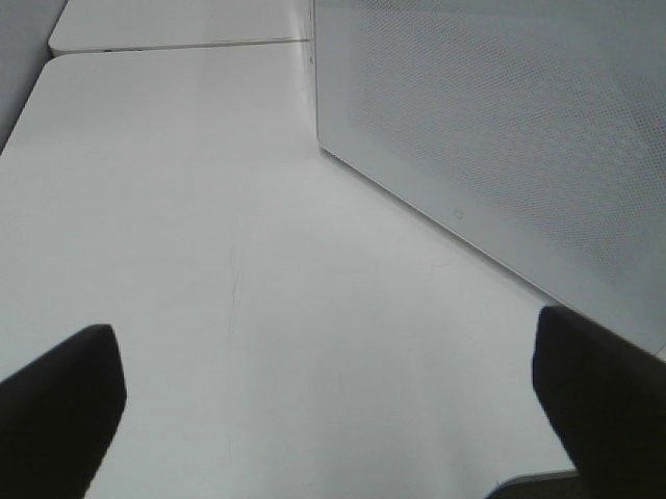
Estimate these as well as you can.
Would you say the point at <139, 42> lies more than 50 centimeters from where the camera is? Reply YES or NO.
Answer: YES
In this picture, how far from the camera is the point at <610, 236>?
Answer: 33.6 centimeters
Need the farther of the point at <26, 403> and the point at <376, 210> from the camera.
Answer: The point at <376, 210>
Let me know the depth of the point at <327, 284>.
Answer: 43.3 centimeters
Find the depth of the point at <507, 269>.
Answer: 43.6 centimeters
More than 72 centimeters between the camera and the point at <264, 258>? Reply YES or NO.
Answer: NO
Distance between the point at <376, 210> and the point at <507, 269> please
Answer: 12.8 centimeters
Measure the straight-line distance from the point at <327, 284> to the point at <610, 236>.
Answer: 21.2 centimeters
